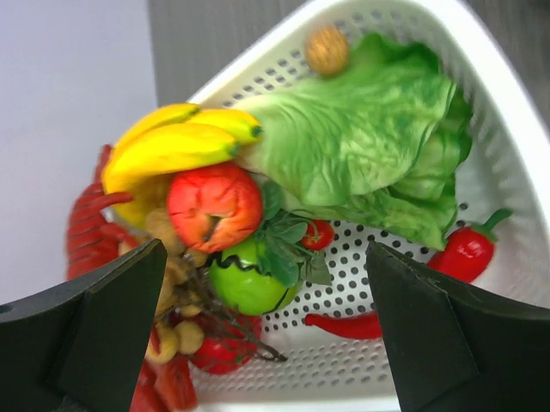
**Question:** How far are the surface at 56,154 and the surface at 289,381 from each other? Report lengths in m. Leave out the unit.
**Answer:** 0.305

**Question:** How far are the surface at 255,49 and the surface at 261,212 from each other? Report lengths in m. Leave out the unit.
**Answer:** 0.111

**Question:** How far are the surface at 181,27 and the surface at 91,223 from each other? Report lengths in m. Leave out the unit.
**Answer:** 0.263

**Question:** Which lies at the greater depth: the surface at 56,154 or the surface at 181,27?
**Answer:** surface at 181,27

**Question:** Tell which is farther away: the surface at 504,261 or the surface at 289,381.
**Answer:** surface at 289,381

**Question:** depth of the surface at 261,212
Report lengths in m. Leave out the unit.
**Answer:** 0.234

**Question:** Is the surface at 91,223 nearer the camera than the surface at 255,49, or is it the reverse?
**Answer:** surface at 255,49

